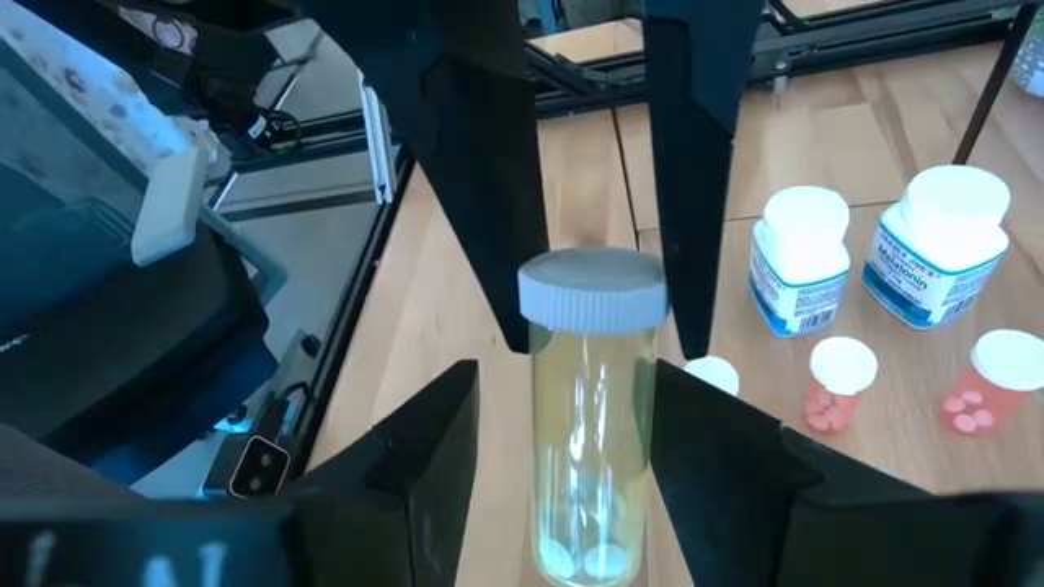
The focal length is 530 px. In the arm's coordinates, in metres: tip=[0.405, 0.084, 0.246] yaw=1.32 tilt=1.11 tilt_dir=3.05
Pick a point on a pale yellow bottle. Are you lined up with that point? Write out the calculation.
Pale yellow bottle: at (592, 291)
Going straight down, the gripper lands at: (572, 379)
Gap right in the image ≈ 0.011 m
Gap up in the image ≈ -0.006 m, ignoring height (the point only appears above the landing spot because of the viewpoint)
Image right, in the arm's axes = (cos(yaw), sin(yaw)) = (cos(1.32), sin(1.32)) = (0.248, 0.969)
Image up, in the arm's axes = (-sin(yaw), cos(yaw)) = (-0.969, 0.248)
Move = gap right × image right + gap up × image up = 0.011 × (0.248, 0.969) + (-0.006) × (-0.969, 0.248) = (0.009, 0.009) m
Goal = tip + move = (0.405, 0.084) + (0.009, 0.009) = (0.414, 0.093) m
Distance to move = √(0.009² + 0.009²) = 0.013 m
Lined up (within 0.02 m)? 0.013 < 0.02, so yes
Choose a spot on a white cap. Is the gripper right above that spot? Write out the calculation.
White cap: at (842, 364)
Going straight down, the gripper lands at: (572, 379)
Gap right in the image ≈ 0.098 m
Gap up in the image ≈ 0.076 m
Image right, in the arm's axes = (cos(yaw), sin(yaw)) = (cos(1.32), sin(1.32)) = (0.248, 0.969)
Image up, in the arm's axes = (-sin(yaw), cos(yaw)) = (-0.969, 0.248)
Move = gap right × image right + gap up × image up = 0.098 × (0.248, 0.969) + 0.076 × (-0.969, 0.248) = (-0.049, 0.114) m
Goal = tip + move = (0.405, 0.084) + (-0.049, 0.114) = (0.356, 0.198) m
Distance to move = √((-0.049)² + 0.114²) = 0.124 m
Lined up (within 0.02 m)? 0.124 ≥ 0.02, so no
